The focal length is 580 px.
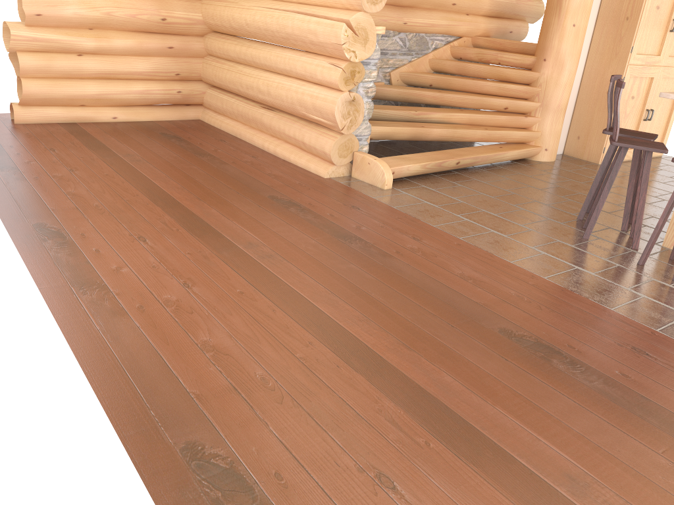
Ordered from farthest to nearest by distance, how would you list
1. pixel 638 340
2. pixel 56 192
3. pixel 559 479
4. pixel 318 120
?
pixel 318 120
pixel 56 192
pixel 638 340
pixel 559 479

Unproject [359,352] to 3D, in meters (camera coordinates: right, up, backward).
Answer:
(0.12, -0.52, -3.05)

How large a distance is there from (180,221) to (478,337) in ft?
8.07

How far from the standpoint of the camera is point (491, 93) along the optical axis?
25.4ft

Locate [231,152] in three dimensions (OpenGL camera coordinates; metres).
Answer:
(-1.20, 1.14, -6.65)

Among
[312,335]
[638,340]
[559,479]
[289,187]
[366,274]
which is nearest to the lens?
[559,479]

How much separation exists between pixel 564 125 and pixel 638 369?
5837 millimetres

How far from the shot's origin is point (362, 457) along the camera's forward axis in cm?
233

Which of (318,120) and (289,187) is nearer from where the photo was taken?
(289,187)

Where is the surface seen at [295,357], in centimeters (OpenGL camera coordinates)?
(-21, -53, -294)

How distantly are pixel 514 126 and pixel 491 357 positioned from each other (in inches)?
208

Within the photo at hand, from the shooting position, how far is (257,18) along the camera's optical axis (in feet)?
21.4

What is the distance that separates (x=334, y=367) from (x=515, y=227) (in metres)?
2.90

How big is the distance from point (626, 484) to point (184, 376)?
194cm

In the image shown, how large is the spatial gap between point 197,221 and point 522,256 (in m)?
2.55

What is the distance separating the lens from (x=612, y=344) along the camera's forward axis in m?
3.39

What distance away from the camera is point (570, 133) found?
8305 mm

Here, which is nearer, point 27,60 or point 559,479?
point 559,479

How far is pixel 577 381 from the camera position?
2.99 meters

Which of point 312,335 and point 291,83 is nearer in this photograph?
point 312,335

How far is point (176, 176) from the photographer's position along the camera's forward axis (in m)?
5.60

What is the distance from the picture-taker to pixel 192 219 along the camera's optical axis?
4592 mm

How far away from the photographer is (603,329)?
3549mm
